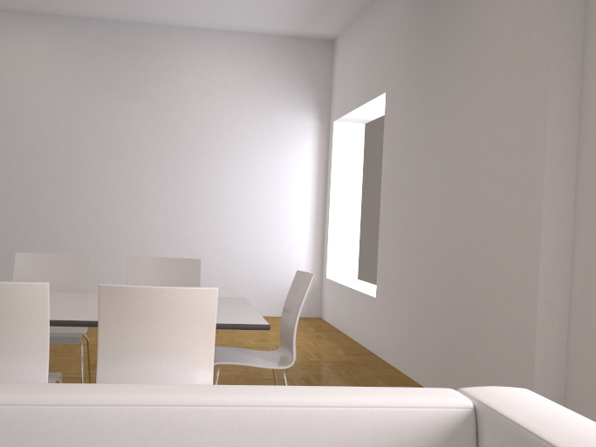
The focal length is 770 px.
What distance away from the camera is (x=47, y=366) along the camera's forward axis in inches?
123

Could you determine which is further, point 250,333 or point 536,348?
point 250,333

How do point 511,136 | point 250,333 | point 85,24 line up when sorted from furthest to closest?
point 85,24
point 250,333
point 511,136

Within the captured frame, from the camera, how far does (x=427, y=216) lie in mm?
5929

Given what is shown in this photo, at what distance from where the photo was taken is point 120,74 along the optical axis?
9349 mm

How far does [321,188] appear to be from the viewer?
9.77 m

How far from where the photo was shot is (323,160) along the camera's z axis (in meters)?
9.77

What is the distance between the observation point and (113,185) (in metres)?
9.35

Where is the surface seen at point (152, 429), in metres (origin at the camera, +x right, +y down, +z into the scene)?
(-0.28, 0.40, 1.49)

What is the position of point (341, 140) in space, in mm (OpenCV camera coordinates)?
(541, -1030, 9571)

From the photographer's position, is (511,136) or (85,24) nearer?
(511,136)

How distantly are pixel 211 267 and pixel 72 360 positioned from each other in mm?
3389

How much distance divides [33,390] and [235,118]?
8225 millimetres

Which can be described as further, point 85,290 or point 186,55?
point 186,55

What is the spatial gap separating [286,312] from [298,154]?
550 centimetres

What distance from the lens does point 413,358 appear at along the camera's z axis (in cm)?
610

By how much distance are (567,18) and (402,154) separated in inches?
104

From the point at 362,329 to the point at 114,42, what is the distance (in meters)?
4.59

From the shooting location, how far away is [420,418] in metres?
1.59

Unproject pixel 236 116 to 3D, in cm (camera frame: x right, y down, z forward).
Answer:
(-76, -132, 958)

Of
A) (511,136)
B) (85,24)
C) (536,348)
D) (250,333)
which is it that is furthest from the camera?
(85,24)

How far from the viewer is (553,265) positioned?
4104 mm

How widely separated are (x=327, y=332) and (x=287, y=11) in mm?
3552
